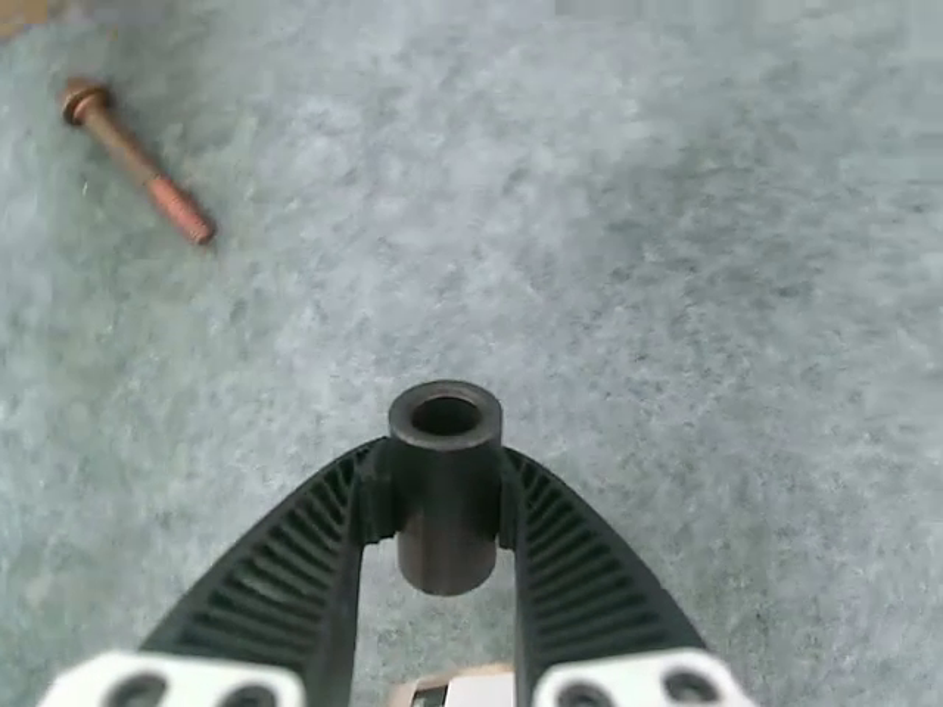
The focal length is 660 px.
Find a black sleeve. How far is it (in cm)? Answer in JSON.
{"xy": [445, 508], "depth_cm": 11.8}
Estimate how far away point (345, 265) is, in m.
0.255
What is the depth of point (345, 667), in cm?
9.0
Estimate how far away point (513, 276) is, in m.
0.251
